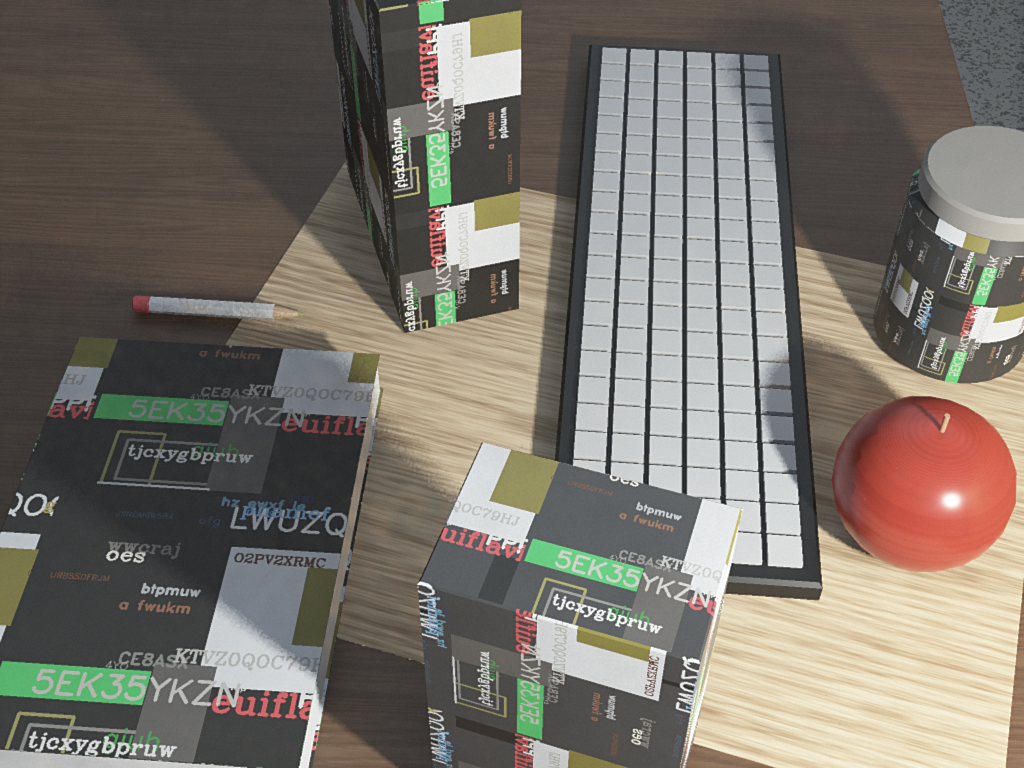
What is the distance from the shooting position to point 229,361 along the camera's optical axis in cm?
71.9

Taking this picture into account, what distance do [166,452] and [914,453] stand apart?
1.168 feet

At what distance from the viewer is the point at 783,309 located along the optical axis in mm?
761

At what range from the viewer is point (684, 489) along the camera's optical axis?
2.231 ft

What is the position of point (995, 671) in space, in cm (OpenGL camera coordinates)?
(22.1, -13.1, -62.7)

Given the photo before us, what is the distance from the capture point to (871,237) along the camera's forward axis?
2.716 feet

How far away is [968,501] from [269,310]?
0.387 meters

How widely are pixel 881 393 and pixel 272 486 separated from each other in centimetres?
32.8

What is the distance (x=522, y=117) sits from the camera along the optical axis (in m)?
0.907

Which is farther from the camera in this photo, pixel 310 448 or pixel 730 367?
pixel 730 367

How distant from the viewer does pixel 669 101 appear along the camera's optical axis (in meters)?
0.890

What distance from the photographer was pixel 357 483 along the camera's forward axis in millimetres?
683

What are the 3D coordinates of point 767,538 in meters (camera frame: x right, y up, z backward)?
(0.122, -0.074, -0.657)

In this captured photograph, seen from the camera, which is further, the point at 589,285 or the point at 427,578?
the point at 589,285

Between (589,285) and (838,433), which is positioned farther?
(589,285)

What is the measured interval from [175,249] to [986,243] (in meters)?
0.457

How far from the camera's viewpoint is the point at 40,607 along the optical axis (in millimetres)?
616
